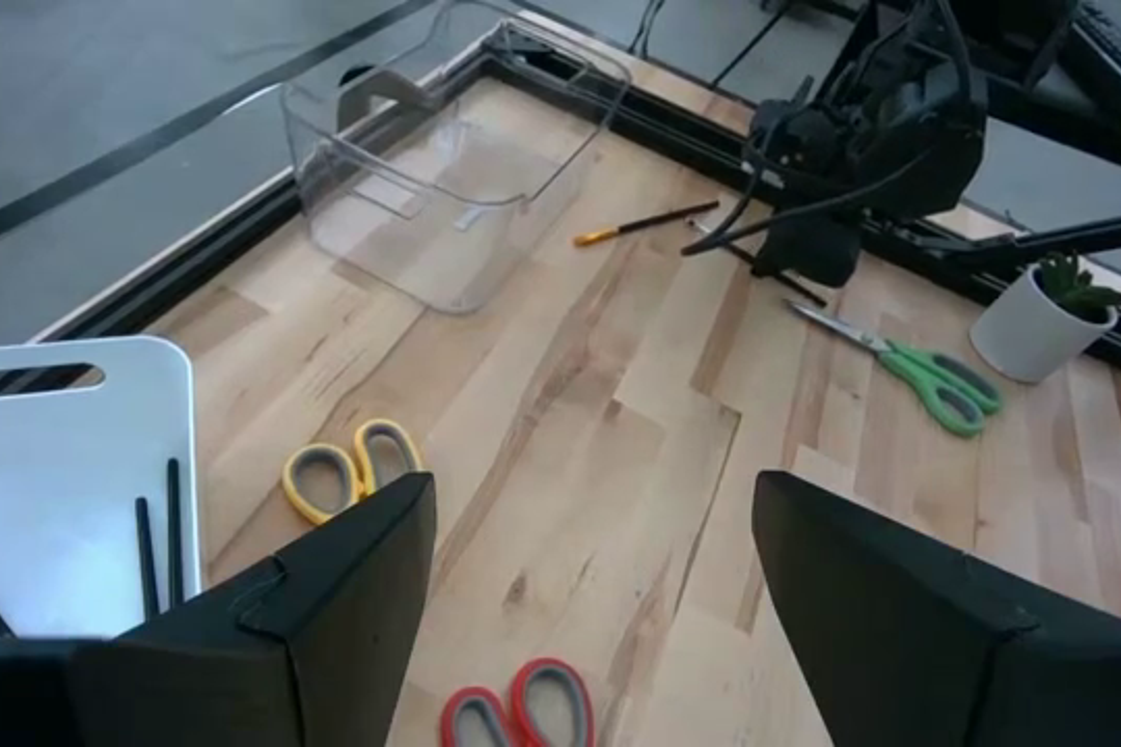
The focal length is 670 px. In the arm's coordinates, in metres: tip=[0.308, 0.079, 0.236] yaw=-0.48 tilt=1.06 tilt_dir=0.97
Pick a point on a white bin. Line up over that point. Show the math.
White bin: at (38, 457)
Where the gripper would land: below the picture
Error right in the picture ≈ -0.222 m
Error up in the picture ≈ 0.134 m
Picture right, in the arm's axes = (cos(yaw), sin(yaw)) = (cos(-0.48), sin(-0.48)) = (0.887, -0.462)
Picture up, in the arm's axes = (-sin(yaw), cos(yaw)) = (0.462, 0.887)
Move = error right × picture right + error up × picture up = -0.222 × (0.887, -0.462) + 0.134 × (0.462, 0.887) = (-0.135, 0.221) m
New position = tip + move = (0.308, 0.079) + (-0.135, 0.221) = (0.173, 0.300) m
Length of the move = √((-0.135)² + 0.221²) = 0.259 m
Lined up to begin with (within 0.02 m)? 0.259 ≥ 0.02, so no
